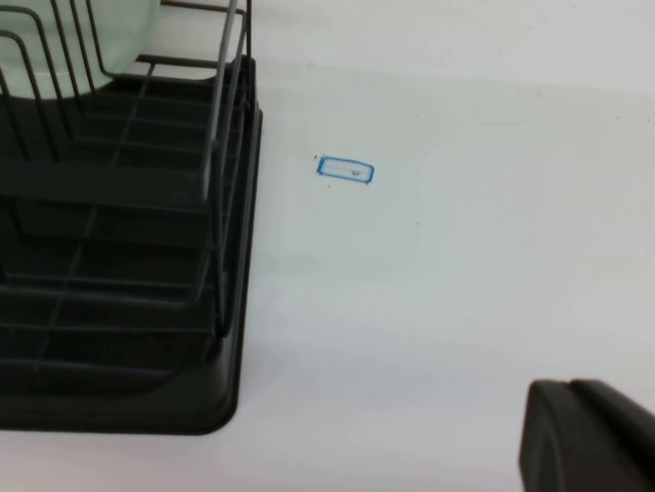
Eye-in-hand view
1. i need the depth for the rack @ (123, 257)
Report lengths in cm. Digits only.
32.2
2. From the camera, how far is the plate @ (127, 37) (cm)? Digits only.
42.6
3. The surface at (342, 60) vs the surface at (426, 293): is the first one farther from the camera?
Yes.
